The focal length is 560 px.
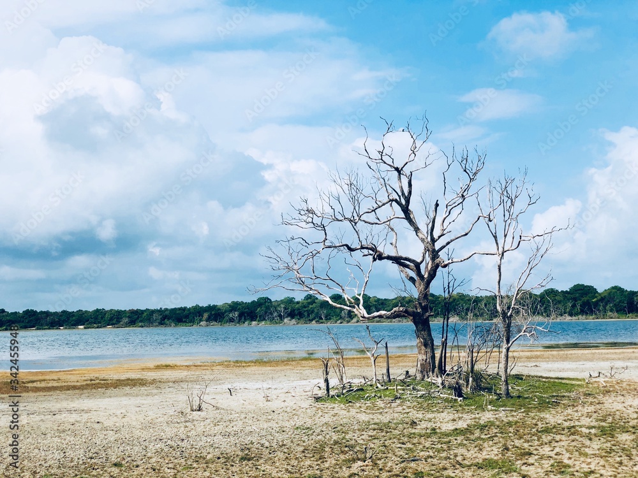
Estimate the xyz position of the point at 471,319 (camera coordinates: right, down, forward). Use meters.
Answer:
(5.16, 2.72, 18.78)

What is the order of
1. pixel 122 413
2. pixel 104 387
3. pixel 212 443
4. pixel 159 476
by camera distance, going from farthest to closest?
pixel 104 387
pixel 122 413
pixel 212 443
pixel 159 476

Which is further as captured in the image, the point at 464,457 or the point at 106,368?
the point at 106,368

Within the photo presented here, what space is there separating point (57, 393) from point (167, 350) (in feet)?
143

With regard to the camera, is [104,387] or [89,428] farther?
[104,387]

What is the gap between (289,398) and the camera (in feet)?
67.3

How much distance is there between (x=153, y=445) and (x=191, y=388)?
10.9 meters

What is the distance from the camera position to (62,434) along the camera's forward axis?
15406 millimetres

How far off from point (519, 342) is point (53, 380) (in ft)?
152

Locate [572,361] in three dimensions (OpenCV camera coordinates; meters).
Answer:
(14.98, 7.25, 32.88)

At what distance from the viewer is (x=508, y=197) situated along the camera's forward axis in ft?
58.7

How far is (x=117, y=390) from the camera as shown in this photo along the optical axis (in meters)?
25.0

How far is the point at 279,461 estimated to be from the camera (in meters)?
12.4

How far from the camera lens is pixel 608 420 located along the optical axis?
582 inches

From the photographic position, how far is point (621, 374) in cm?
2452

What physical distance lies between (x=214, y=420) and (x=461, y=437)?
24.3 feet

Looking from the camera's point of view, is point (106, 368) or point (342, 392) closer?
point (342, 392)

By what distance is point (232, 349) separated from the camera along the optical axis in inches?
2499

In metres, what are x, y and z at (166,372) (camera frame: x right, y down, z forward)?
(-9.34, 8.17, 34.03)

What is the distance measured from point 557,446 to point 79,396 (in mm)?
18622

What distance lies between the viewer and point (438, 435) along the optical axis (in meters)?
13.9

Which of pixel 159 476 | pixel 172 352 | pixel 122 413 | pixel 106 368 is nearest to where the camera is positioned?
pixel 159 476

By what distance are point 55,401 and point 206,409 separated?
7.34 m
